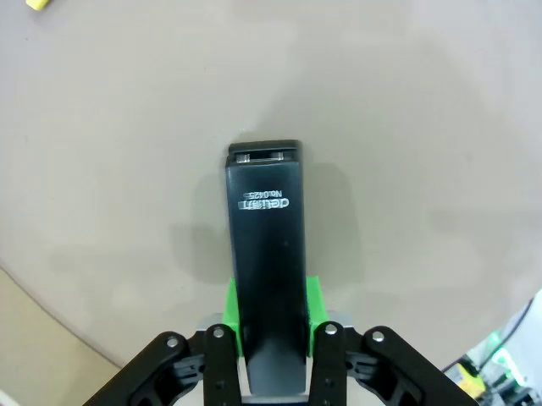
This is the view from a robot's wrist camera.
<question>Which is nearer in depth, the spot at pixel column 21, row 101 or the stapler at column 263, row 254? Reply in plain English.</question>
<answer>The stapler at column 263, row 254, by the look of it.</answer>
<question>Say the depth of the spot at pixel column 448, row 249. (Unit: mm) Tell me briefly.</question>
<answer>Somewhere near 157 mm.</answer>
<question>Is the spot at pixel column 444, row 173 at less than 70 mm from the camera? Answer yes or no.</question>
<answer>no</answer>
<question>What's the range from the camera to the spot at pixel column 243, row 282 in mm? Tell me briefly.</question>
<answer>Estimated at 108 mm.</answer>
